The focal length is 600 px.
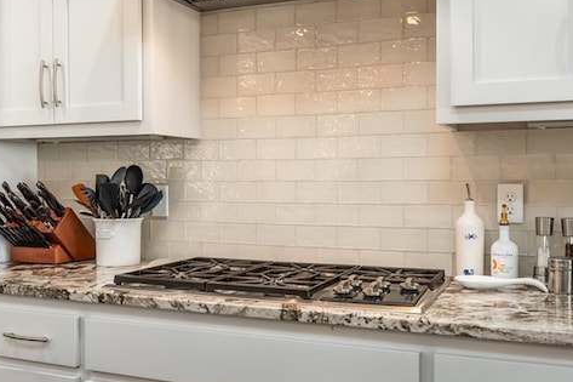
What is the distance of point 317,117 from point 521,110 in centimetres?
76

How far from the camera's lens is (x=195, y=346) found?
1582mm

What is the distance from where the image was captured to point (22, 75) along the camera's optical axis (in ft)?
7.40

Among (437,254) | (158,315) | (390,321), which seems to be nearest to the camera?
(390,321)

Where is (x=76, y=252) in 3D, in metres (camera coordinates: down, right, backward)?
(0.24, -0.81, -2.34)

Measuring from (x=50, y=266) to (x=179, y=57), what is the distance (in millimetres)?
902

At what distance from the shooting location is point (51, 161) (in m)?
2.60

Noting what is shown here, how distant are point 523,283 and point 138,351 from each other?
1.09 m

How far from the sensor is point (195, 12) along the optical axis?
7.51ft

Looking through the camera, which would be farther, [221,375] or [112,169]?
[112,169]

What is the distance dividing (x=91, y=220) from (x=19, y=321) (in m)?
0.73

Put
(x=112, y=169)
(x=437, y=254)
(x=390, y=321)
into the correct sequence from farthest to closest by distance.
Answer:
(x=112, y=169)
(x=437, y=254)
(x=390, y=321)

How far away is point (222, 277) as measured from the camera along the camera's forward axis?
1794 millimetres

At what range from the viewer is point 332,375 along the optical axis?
1.44 metres

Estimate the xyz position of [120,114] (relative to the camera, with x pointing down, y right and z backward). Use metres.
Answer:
(-0.27, -0.58, -2.09)

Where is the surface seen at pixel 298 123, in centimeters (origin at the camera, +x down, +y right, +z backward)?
(-25, 4, -217)

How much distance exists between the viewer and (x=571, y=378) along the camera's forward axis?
125 cm

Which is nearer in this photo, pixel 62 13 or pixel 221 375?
pixel 221 375

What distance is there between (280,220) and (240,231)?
171 millimetres

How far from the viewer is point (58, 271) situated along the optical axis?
2.10m

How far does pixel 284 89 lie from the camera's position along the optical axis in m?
2.19

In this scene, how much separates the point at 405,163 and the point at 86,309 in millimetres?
1111

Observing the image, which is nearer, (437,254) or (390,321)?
(390,321)
